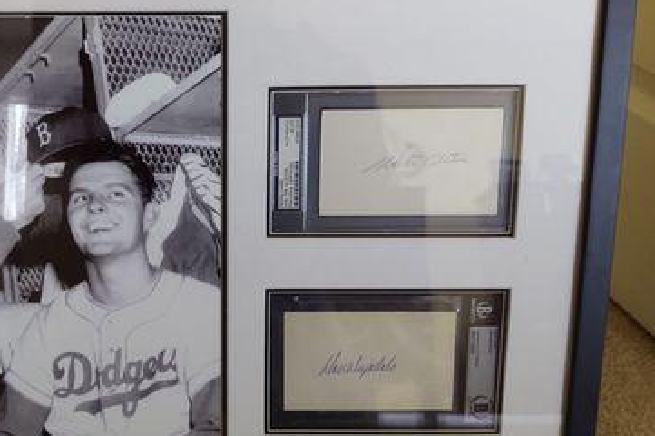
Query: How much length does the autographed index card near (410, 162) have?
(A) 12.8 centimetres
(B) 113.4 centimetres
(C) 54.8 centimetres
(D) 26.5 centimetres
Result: A
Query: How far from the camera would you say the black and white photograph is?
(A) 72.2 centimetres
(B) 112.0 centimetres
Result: B
